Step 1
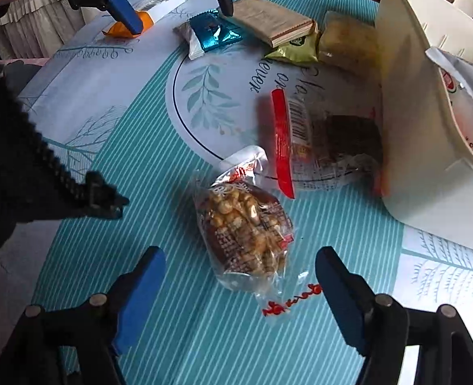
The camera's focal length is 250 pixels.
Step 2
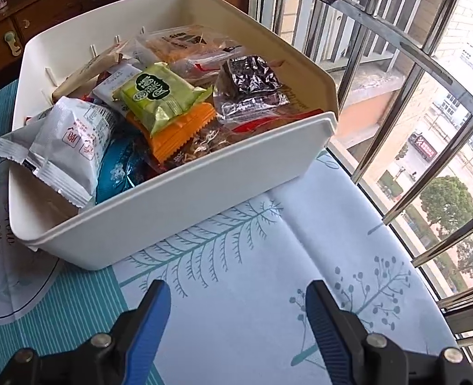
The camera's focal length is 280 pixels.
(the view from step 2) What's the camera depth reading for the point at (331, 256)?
~222mm
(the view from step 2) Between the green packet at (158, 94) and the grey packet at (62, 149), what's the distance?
~71mm
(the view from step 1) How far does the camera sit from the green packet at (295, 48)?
~187mm
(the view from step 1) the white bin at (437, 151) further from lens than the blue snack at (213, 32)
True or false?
false
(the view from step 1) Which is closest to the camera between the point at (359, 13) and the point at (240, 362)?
the point at (240, 362)
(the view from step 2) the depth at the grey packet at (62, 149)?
~149mm
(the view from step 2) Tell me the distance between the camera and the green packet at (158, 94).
~172mm
